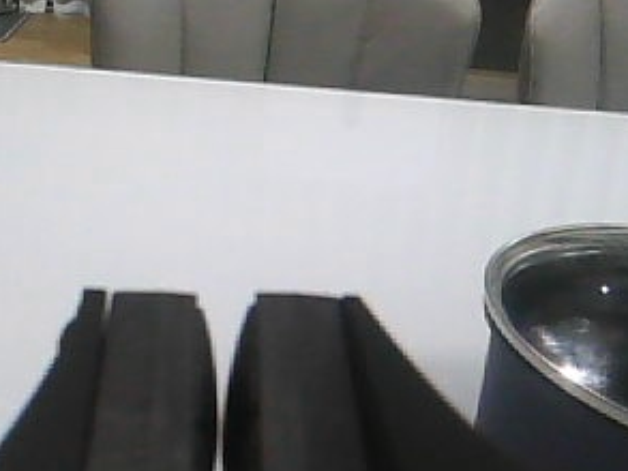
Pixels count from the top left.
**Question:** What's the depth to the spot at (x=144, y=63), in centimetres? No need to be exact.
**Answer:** about 118 cm

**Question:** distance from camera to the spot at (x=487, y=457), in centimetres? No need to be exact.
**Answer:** about 9 cm

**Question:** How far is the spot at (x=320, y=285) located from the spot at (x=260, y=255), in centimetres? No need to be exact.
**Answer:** about 4 cm

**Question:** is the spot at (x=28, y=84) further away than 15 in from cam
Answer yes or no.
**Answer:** yes

